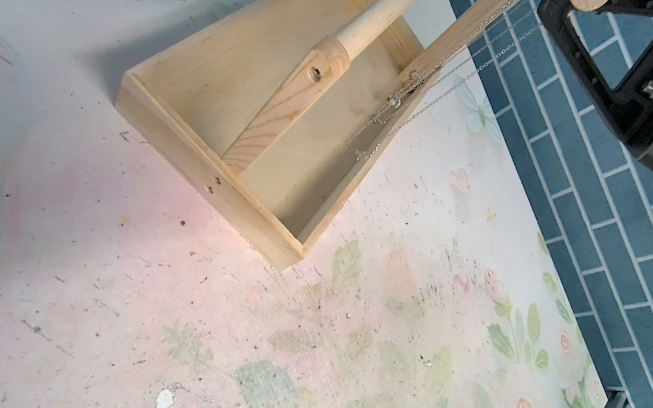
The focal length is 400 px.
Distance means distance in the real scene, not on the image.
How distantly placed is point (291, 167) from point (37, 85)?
16.5 centimetres

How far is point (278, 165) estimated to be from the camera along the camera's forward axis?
0.345 meters

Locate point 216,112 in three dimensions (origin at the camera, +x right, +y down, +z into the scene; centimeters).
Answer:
(-8.0, -6.3, 32.8)

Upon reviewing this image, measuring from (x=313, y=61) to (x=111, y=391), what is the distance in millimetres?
203

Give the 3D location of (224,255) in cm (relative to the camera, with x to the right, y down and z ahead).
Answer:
(-7.0, 3.6, 29.6)

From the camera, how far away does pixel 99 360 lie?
24.0 centimetres

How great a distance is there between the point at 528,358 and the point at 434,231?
0.202 m

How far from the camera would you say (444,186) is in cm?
46.6

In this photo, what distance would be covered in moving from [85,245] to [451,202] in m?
0.356

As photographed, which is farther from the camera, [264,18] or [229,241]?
[264,18]

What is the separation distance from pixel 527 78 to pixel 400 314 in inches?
17.27

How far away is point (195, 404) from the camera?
0.838ft

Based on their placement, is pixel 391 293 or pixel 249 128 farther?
pixel 391 293

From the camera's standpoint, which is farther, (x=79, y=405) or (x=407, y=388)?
(x=407, y=388)

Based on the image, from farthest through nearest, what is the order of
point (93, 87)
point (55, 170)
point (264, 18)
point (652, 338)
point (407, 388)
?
point (652, 338) > point (264, 18) > point (407, 388) > point (93, 87) > point (55, 170)

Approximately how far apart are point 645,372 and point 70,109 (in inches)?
29.87

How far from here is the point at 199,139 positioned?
0.273 metres

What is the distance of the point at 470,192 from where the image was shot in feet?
1.621

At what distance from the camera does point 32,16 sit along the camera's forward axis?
0.287 m

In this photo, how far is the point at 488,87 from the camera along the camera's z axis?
0.651m

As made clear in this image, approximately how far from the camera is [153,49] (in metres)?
0.323

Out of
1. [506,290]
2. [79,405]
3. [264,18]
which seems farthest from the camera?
[506,290]

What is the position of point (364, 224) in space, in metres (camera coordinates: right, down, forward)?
(0.038, 0.020, 0.378)
